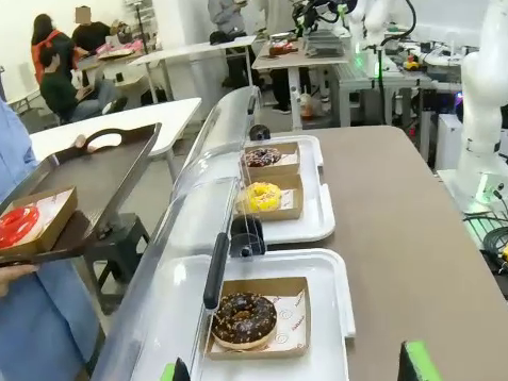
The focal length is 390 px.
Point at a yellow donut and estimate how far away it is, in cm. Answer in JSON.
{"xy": [261, 195], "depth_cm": 76.3}
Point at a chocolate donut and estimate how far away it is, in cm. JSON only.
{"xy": [244, 322], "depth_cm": 50.7}
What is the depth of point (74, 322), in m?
0.759
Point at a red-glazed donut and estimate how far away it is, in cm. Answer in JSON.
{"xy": [15, 226], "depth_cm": 46.6}
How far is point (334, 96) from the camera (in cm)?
264.1
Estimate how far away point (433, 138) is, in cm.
243.4
